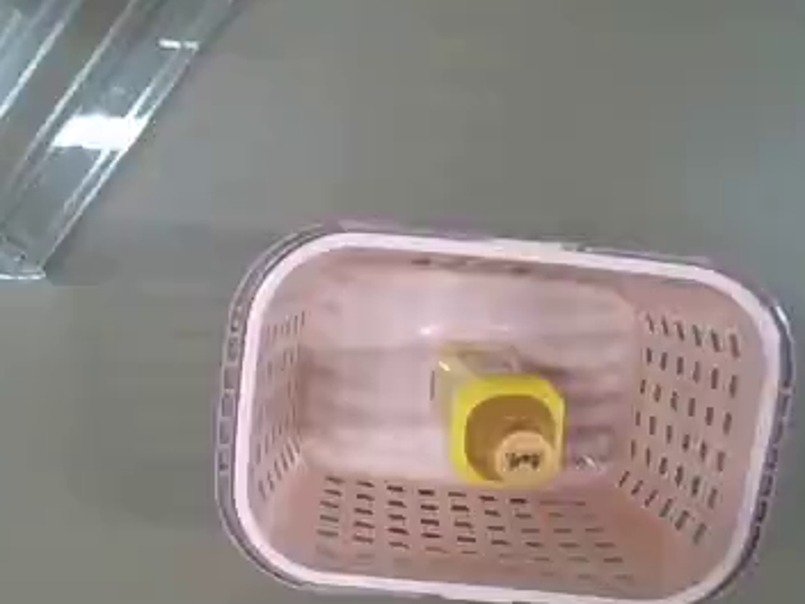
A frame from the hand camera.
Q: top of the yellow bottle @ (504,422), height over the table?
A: 221 mm
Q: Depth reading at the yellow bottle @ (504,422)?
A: 445 mm
